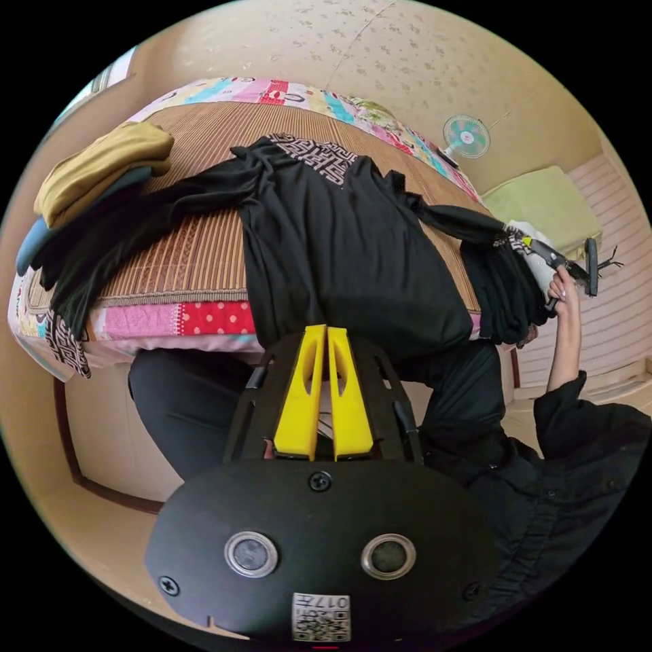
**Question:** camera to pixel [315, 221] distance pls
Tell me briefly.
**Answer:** 33.4 cm, roughly.

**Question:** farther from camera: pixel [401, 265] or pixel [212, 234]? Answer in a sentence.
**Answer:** Pixel [401, 265] is further away.

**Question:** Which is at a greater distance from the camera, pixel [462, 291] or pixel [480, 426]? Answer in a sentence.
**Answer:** Pixel [462, 291] sits farther back.

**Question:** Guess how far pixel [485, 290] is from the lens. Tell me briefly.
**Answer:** 50.0 cm.

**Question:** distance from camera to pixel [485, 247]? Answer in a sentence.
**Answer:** The depth is 47.6 cm.

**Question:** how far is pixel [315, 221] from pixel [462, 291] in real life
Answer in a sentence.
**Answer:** I get 45.3 cm.

